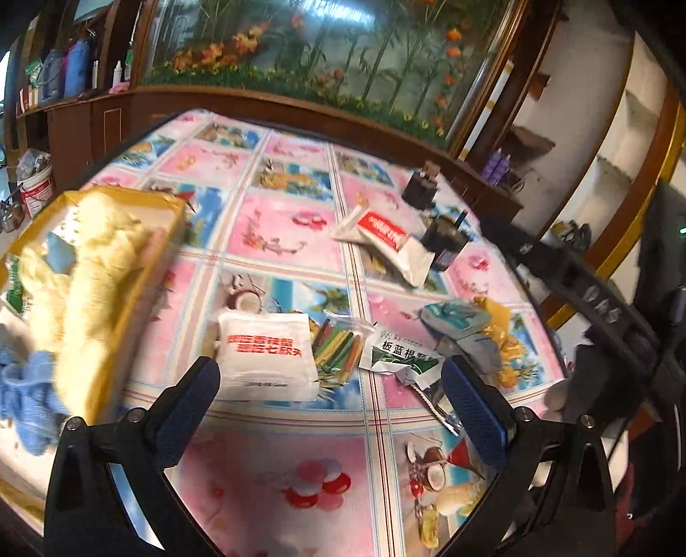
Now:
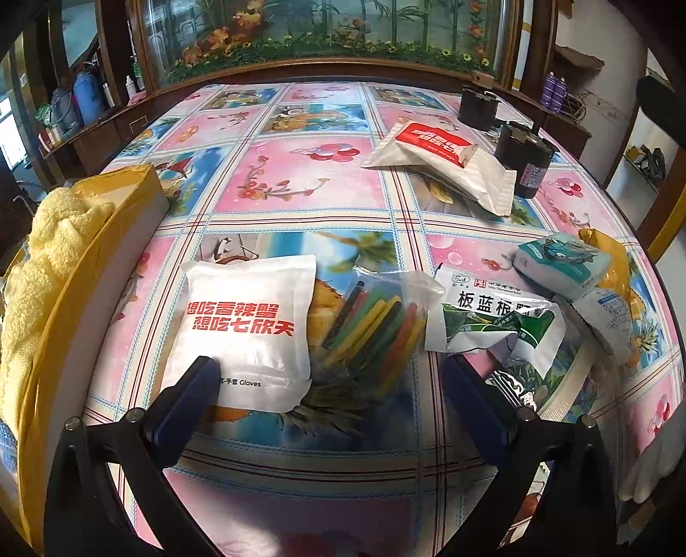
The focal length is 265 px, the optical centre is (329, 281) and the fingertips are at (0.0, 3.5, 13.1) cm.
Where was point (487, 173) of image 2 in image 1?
[412, 256]
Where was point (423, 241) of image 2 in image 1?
[365, 297]
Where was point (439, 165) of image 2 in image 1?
[382, 247]
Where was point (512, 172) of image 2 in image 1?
[430, 256]
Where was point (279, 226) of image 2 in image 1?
[275, 273]
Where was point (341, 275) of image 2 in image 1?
[317, 313]
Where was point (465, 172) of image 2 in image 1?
[398, 255]
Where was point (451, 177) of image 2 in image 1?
[388, 257]
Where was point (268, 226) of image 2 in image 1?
[268, 272]
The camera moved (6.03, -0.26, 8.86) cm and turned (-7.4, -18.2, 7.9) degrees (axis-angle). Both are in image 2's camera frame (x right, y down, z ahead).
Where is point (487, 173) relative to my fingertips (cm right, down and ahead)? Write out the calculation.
Same point in image 1: (412, 256)
Lens distortion: too large to triangulate
Depth ≈ 16.6 cm
Right of the camera ≈ 12.2 cm
Down from the camera ≈ -8.4 cm
From the fingertips = (right, down, depth) − fingertips = (12.2, -8.4, 16.6) − (0.0, 3.5, 13.1) = (12.2, -11.9, 3.5) cm
Between the fingers? no
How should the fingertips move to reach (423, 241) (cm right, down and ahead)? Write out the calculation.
Same point in image 1: (365, 297)
Lens distortion: too large to triangulate
Depth ≈ 16.0 cm
Right of the camera ≈ 6.0 cm
Down from the camera ≈ -2.5 cm
From the fingertips = (right, down, depth) − fingertips = (6.0, -2.5, 16.0) − (0.0, 3.5, 13.1) = (6.0, -6.0, 2.9) cm
Between the fingers? no
